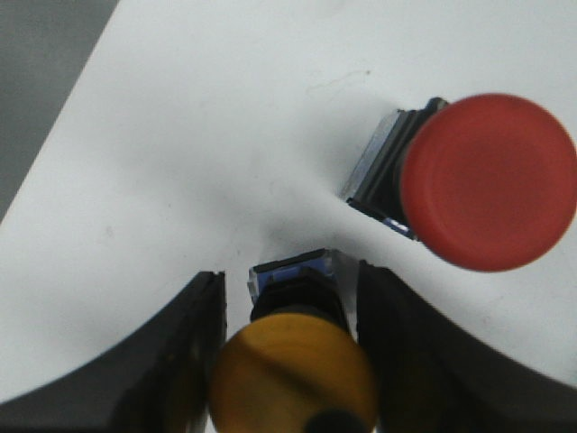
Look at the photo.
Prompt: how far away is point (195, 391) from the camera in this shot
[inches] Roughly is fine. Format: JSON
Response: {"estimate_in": 4}

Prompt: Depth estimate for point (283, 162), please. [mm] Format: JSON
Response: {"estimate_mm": 168}

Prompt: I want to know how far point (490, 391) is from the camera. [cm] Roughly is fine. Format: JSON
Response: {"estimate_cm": 7}

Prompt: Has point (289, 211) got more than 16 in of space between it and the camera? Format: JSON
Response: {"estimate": false}

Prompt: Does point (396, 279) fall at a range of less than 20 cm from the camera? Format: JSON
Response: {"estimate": true}

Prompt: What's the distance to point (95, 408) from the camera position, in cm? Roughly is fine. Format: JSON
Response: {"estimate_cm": 6}

